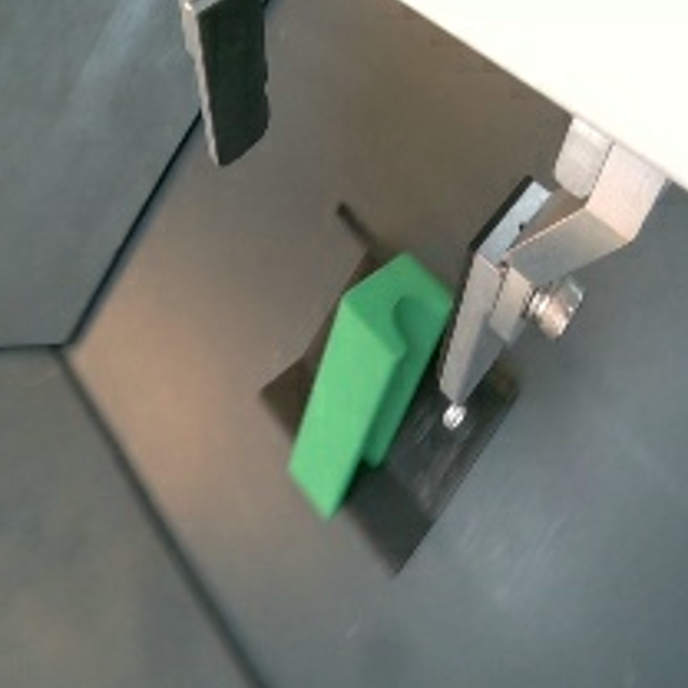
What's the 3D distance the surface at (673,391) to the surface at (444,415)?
About 0.125 meters
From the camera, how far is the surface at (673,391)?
About 0.297 meters
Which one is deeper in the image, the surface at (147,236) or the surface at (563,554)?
The surface at (147,236)
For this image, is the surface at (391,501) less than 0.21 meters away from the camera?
No
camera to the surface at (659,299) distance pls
About 0.303 meters
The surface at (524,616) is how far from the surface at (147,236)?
About 0.344 meters
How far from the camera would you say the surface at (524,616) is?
About 0.309 meters
